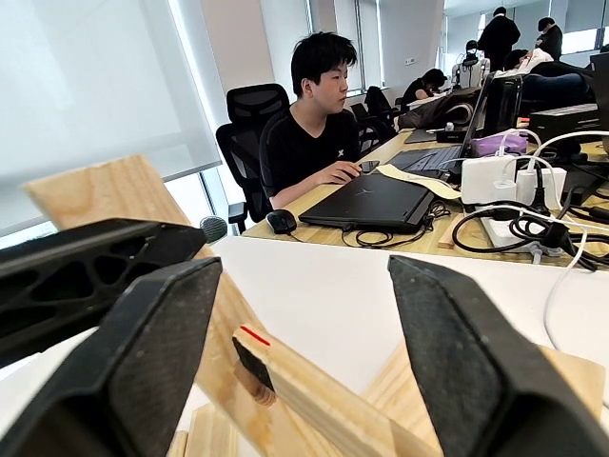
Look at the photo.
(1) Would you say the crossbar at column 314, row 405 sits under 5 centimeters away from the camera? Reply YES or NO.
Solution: NO
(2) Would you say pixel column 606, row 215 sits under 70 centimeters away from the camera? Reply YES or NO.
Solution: YES
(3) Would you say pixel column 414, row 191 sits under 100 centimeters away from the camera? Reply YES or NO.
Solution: YES
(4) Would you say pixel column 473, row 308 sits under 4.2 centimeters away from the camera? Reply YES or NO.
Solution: NO
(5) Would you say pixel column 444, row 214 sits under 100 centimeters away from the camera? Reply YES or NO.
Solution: YES
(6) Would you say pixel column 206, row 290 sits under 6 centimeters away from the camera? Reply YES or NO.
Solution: NO
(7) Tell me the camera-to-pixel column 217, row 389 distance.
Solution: approx. 13.4 centimeters
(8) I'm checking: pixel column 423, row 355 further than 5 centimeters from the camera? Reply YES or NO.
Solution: YES
